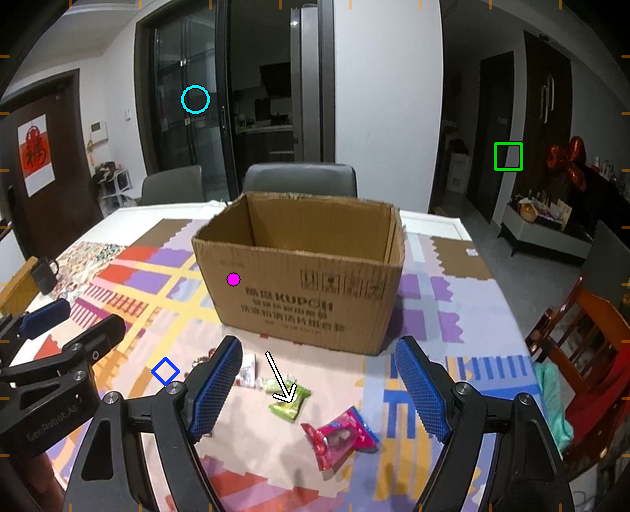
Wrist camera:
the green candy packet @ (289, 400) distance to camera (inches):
9.5
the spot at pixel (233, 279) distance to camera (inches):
10.5
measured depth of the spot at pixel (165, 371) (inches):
10.7
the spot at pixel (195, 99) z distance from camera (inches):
49.7
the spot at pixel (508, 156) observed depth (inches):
67.8
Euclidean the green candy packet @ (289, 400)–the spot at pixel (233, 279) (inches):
5.9
